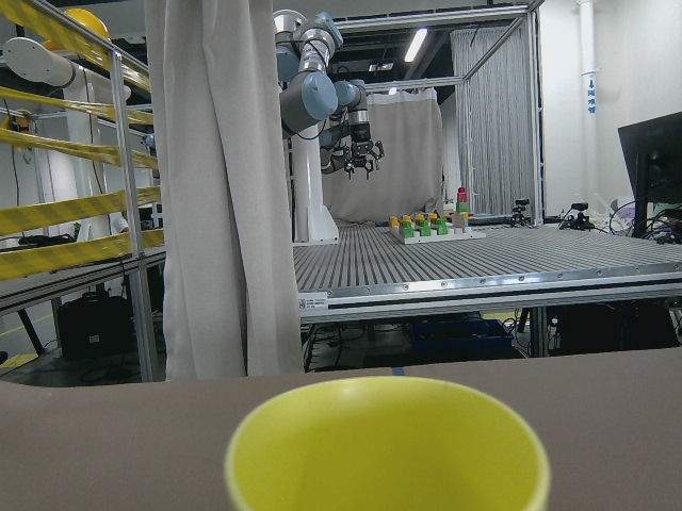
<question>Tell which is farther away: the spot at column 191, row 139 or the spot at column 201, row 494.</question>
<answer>spot at column 191, row 139</answer>
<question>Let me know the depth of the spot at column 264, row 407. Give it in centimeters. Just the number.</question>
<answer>18</answer>
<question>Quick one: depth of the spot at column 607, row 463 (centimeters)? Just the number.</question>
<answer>27</answer>
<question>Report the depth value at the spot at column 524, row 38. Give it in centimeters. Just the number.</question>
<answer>208</answer>
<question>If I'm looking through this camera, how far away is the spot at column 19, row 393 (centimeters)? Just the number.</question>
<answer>44</answer>
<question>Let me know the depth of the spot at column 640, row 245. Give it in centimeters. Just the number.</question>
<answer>129</answer>
